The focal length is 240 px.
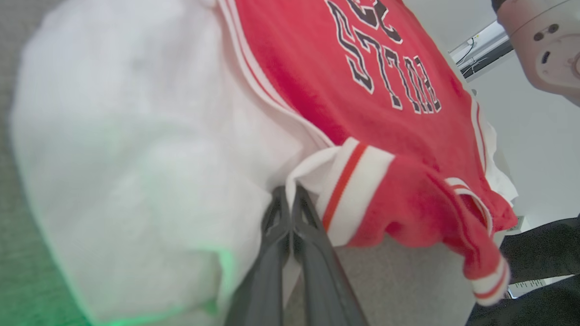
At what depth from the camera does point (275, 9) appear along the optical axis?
0.13 m

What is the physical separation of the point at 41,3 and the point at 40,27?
0.036ft

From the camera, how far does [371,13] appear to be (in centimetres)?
21.5

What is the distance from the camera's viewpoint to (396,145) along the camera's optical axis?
0.16 meters

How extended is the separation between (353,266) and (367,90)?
0.376 ft

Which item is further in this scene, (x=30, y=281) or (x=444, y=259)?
(x=444, y=259)

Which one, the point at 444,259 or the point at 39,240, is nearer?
the point at 39,240

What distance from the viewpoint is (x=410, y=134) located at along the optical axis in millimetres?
175

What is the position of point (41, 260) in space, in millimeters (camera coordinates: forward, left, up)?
(56, 61, -24)

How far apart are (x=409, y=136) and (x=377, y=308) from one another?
0.380 feet

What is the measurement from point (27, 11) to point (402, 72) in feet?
0.78

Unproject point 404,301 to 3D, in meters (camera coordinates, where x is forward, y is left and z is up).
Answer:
(0.137, -0.065, -0.080)

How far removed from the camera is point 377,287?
0.413 ft

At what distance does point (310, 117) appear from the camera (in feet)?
0.40

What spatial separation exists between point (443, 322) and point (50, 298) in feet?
0.67

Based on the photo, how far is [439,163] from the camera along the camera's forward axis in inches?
7.61

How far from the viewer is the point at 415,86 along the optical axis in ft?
0.72

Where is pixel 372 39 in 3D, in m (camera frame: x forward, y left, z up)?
(0.197, -0.069, 0.103)

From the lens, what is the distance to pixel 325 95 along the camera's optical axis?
0.13 meters

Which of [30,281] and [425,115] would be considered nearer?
[30,281]
